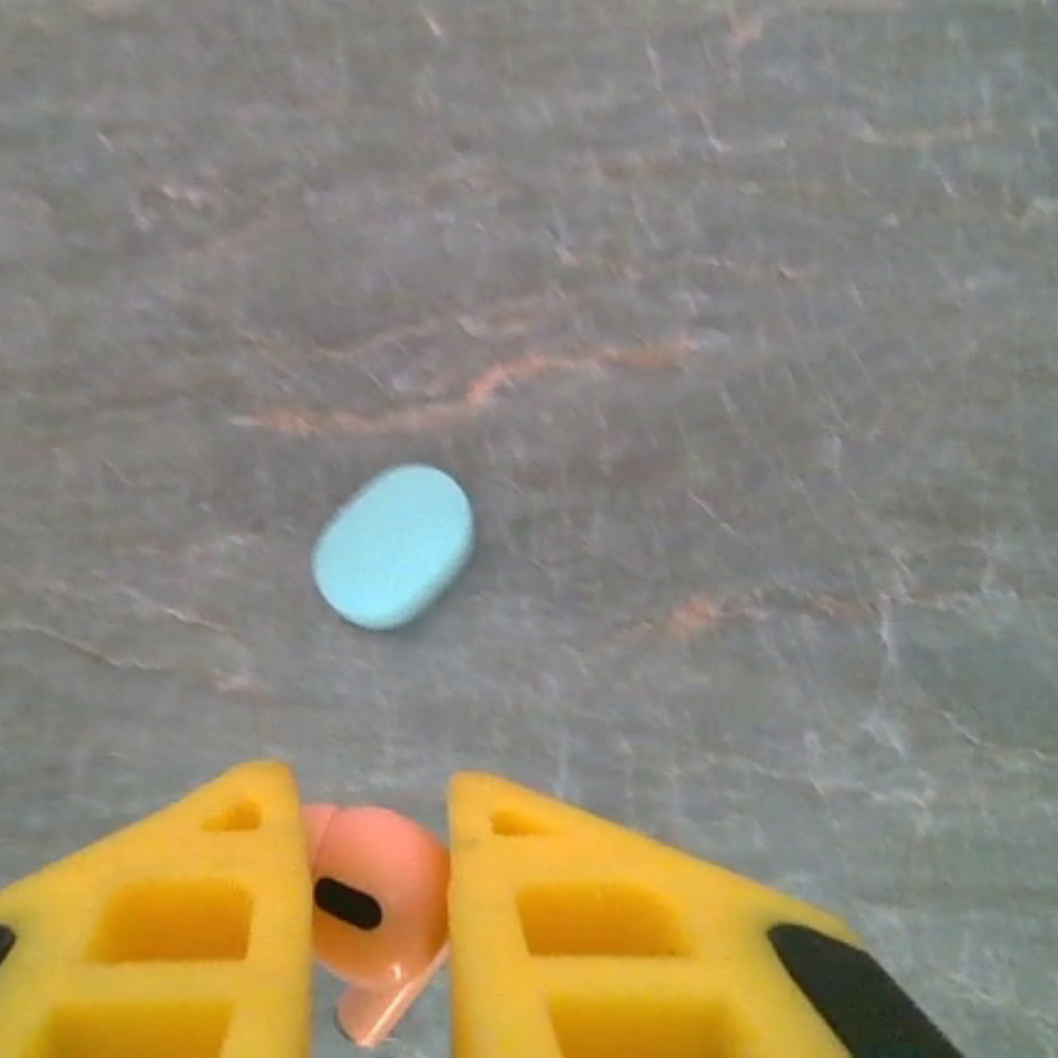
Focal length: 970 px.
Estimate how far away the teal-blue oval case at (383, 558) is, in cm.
32.7
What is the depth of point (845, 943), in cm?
6.2
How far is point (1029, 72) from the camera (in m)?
0.382
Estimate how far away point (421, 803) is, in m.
0.313
